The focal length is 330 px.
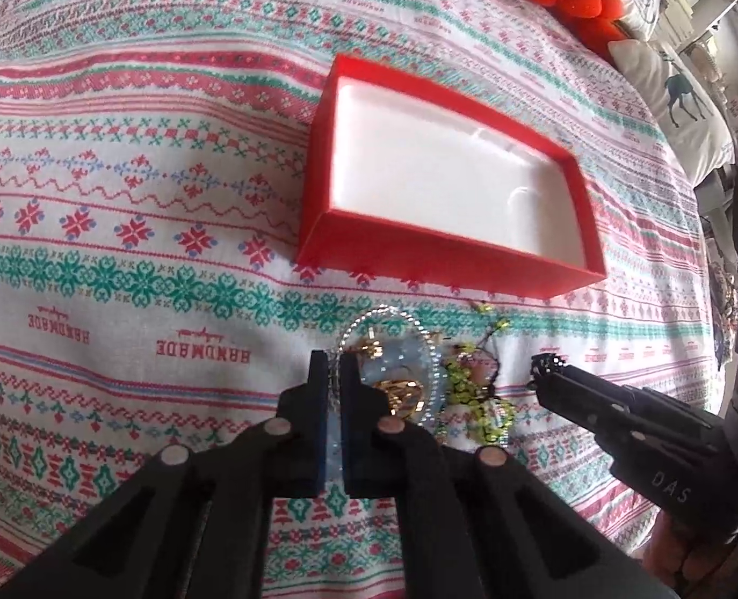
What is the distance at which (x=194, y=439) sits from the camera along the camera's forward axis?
0.116 m

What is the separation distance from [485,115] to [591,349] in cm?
20.2

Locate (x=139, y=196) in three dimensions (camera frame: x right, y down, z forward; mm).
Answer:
(-103, -46, 118)

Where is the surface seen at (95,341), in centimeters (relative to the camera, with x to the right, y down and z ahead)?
(-11.1, 1.9, 10.1)

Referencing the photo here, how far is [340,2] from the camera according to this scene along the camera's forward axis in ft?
0.682

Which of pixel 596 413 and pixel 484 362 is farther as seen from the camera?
pixel 484 362

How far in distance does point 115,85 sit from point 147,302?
137mm

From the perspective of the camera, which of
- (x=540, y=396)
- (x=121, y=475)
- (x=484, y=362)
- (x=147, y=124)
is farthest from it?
(x=484, y=362)

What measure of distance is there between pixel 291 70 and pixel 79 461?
0.803 ft

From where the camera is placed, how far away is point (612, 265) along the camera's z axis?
271 millimetres

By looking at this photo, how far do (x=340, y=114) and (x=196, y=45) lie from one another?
0.392 ft

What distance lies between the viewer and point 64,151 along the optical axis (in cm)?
9.8

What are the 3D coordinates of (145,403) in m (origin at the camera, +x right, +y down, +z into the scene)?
(-0.092, 0.045, 0.110)

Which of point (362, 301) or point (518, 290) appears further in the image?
point (518, 290)

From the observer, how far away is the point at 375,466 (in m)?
0.072

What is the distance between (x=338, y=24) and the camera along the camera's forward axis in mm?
184

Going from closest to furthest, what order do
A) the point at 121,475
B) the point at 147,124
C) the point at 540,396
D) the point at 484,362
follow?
the point at 121,475, the point at 147,124, the point at 540,396, the point at 484,362

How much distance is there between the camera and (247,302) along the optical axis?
13.2 cm

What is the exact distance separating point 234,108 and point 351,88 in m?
0.067

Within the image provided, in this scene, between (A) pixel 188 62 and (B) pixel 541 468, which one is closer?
(A) pixel 188 62

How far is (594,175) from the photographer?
294 millimetres

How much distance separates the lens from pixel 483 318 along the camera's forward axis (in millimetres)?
191

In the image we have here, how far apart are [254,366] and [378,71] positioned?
0.156 meters
